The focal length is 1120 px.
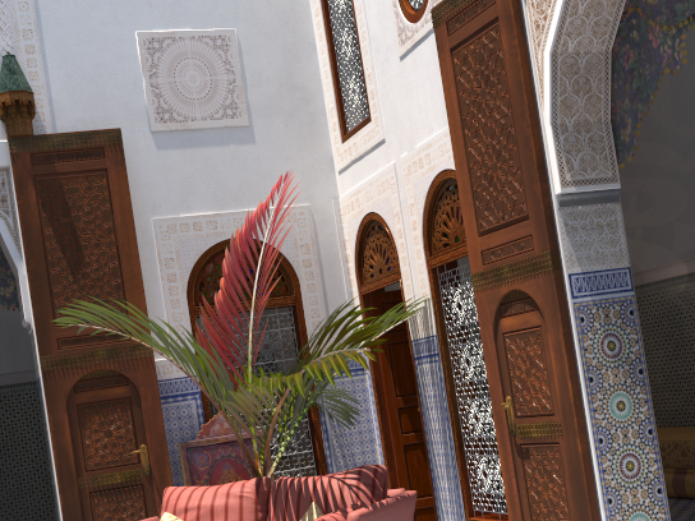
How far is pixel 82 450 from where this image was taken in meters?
5.65

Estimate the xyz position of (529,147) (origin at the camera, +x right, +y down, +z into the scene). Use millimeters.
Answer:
(684, -420, 4269)

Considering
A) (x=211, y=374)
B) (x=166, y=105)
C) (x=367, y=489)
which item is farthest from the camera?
(x=166, y=105)

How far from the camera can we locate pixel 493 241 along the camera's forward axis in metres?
4.54

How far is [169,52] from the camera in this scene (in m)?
6.23

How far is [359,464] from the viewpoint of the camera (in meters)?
6.21

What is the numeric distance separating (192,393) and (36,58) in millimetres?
1940

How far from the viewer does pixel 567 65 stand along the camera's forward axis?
4.23 metres

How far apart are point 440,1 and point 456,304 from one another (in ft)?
4.40

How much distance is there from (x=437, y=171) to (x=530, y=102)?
3.19 feet

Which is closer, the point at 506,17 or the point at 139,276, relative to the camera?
the point at 506,17

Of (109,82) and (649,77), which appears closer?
(649,77)

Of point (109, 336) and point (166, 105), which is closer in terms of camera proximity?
point (109, 336)

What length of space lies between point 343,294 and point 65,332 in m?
1.56

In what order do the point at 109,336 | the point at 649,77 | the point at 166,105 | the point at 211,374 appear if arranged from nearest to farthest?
the point at 649,77
the point at 211,374
the point at 109,336
the point at 166,105

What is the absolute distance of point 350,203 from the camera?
626 centimetres

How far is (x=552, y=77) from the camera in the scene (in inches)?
166

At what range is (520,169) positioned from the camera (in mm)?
4334

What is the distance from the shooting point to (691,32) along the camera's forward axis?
7.01 metres

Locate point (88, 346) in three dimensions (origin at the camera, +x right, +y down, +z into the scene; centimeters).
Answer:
(-133, 45, 573)

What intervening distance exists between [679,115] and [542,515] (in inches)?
143

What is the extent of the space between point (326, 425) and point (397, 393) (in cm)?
44

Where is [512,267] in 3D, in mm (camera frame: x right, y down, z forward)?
(651, 31, 4425)
